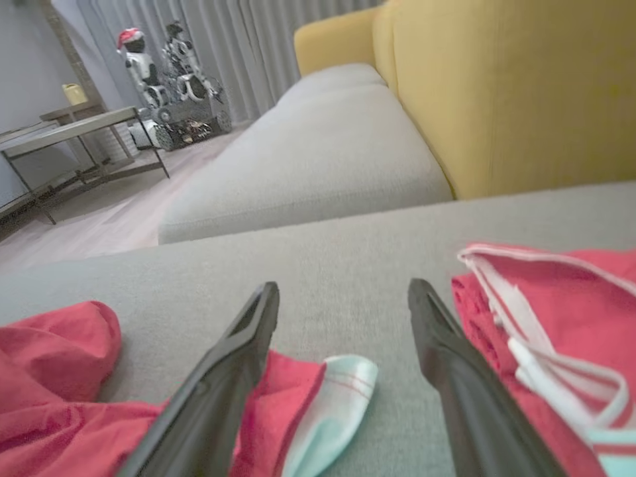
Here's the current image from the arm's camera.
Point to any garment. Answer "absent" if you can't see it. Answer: (x=34, y=390)
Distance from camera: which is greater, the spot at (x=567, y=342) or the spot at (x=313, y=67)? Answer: spot at (x=313, y=67)
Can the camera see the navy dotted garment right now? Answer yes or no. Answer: no
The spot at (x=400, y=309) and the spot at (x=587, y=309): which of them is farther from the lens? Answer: spot at (x=400, y=309)
